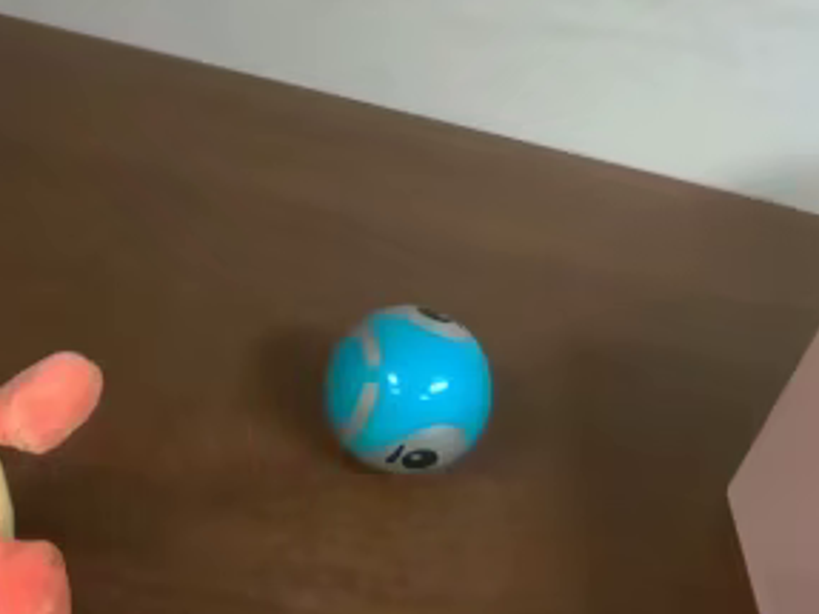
> Give me the width of the blue ball, please. Tell me briefly.
Approximately 5.6 cm.
> What's the distance from my viewpoint to the blue ball? Tell me briefly.
I'd say 31.0 cm.
